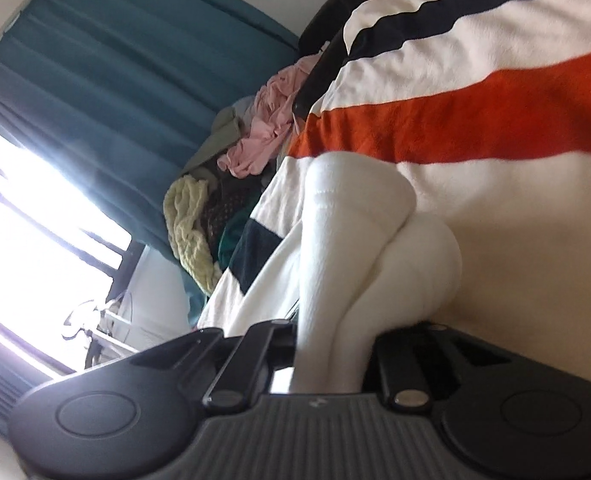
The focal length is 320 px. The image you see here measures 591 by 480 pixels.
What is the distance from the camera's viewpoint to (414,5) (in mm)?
356

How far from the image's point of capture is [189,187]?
1.321m

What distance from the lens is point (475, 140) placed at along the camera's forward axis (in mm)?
192

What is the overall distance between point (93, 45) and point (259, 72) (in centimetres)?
100.4

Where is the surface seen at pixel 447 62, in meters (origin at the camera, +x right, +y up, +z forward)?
(0.151, 0.182, 0.261)

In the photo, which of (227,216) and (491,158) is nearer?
(491,158)

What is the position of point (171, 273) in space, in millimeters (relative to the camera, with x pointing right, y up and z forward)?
(-657, -176, 1586)

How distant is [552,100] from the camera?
0.136 meters

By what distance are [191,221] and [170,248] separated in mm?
338

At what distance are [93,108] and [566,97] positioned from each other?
180.3cm

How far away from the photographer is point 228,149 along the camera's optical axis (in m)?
1.274

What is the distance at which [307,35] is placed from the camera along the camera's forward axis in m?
1.461

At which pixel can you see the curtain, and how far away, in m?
(122,73), 1.337 m

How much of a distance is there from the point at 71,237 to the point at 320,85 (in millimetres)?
1587

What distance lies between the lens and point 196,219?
4.126ft

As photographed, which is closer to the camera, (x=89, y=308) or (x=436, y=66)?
(x=436, y=66)

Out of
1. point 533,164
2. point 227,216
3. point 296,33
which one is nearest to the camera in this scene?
point 533,164

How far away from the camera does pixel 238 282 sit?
463mm
